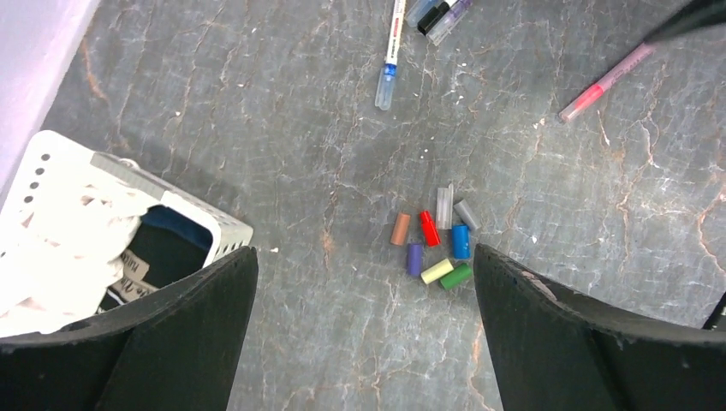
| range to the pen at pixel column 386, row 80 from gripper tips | 255 mm |
